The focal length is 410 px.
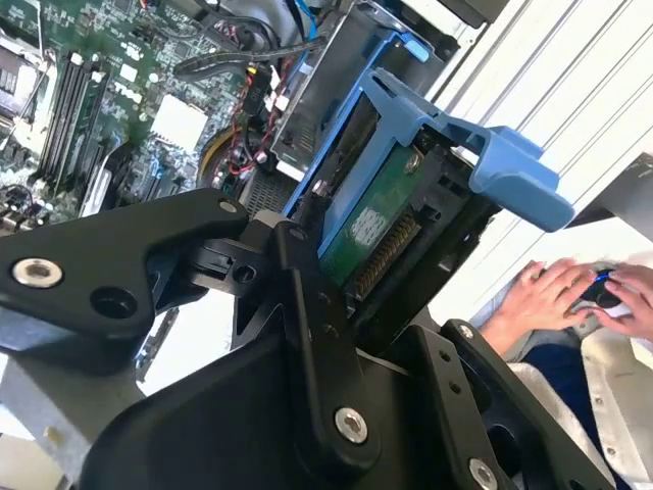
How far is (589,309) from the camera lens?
0.63 meters

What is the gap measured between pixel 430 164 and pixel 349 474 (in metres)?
0.07

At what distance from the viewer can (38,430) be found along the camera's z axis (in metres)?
0.06

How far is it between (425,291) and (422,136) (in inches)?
1.59

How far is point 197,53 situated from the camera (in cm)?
37.4

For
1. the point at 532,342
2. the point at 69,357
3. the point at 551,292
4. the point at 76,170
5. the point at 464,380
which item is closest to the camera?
the point at 69,357

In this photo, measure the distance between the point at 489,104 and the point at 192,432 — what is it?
442mm

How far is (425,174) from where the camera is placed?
0.10 meters

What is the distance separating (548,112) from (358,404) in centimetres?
45.0

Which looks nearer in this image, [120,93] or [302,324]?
[302,324]

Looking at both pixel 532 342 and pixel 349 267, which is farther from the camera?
pixel 532 342

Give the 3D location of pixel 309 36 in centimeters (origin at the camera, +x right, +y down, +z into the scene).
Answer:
(-1.1, -15.1, 29.3)

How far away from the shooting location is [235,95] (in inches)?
15.49

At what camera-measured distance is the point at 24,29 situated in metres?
0.36

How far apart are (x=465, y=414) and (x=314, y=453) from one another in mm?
38

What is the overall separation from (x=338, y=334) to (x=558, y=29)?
43.0 cm

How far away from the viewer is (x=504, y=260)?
52.0 centimetres

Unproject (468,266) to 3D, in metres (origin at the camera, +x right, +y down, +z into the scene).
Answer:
(0.188, 0.031, 0.526)

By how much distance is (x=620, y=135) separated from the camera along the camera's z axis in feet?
1.42

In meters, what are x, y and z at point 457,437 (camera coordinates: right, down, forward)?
(0.025, 0.037, 0.076)

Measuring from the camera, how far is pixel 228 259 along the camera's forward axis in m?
0.11

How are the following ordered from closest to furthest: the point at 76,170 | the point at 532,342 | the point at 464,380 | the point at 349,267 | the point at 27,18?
1. the point at 464,380
2. the point at 349,267
3. the point at 27,18
4. the point at 76,170
5. the point at 532,342
